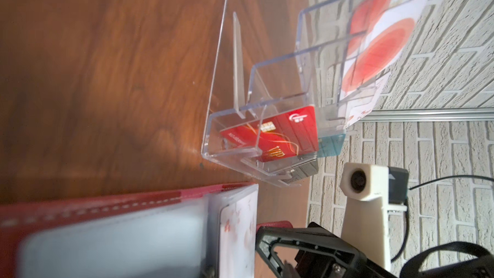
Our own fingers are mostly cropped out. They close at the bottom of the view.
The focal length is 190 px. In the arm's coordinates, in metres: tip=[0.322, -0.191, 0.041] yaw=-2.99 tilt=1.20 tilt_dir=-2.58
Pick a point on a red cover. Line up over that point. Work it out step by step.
Red cover: at (43, 218)
Where the gripper would land: (226, 267)
Offset right in the image ≈ -0.061 m
Offset up in the image ≈ 0.044 m
Image right, in the arm's axes = (cos(yaw), sin(yaw)) = (cos(-2.99), sin(-2.99)) = (-0.989, -0.151)
Image up, in the arm's axes = (-sin(yaw), cos(yaw)) = (0.151, -0.989)
Move = offset right × image right + offset up × image up = -0.061 × (-0.989, -0.151) + 0.044 × (0.151, -0.989) = (0.067, -0.034) m
New position = tip + move = (0.322, -0.191) + (0.067, -0.034) = (0.389, -0.225) m
Length of the move = √(0.067² + (-0.034)²) = 0.075 m
Already lined up (within 0.02 m)? 0.075 ≥ 0.02, so no
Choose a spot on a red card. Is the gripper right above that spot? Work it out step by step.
Red card: at (289, 130)
Where the gripper would land: (226, 267)
Offset right in the image ≈ 0.035 m
Offset up in the image ≈ 0.070 m
Image right, in the arm's axes = (cos(yaw), sin(yaw)) = (cos(-2.99), sin(-2.99)) = (-0.989, -0.151)
Image up, in the arm's axes = (-sin(yaw), cos(yaw)) = (0.151, -0.989)
Move = offset right × image right + offset up × image up = 0.035 × (-0.989, -0.151) + 0.070 × (0.151, -0.989) = (-0.024, -0.075) m
New position = tip + move = (0.322, -0.191) + (-0.024, -0.075) = (0.298, -0.266) m
Length of the move = √((-0.024)² + (-0.075)²) = 0.079 m
Lined up (within 0.02 m)? 0.079 ≥ 0.02, so no
